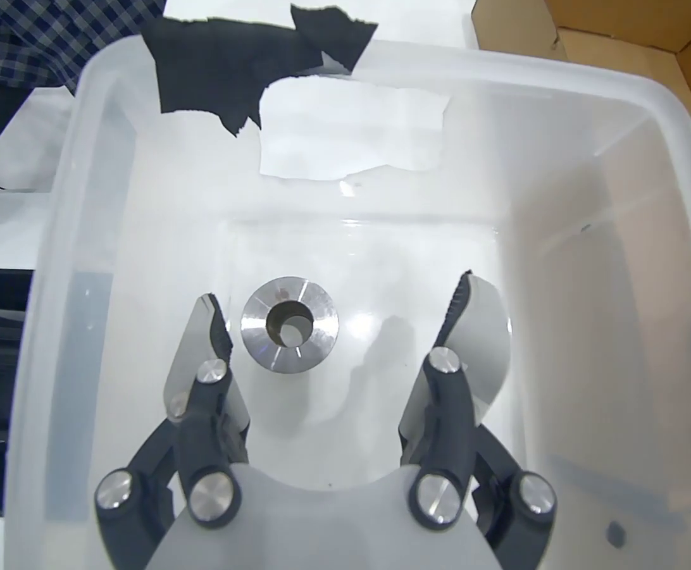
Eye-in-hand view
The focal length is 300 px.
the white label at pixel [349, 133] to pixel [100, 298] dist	10.1 centimeters
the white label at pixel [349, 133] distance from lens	11.8 centimeters
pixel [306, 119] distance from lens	11.1 centimeters
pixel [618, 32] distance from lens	22.9 centimeters
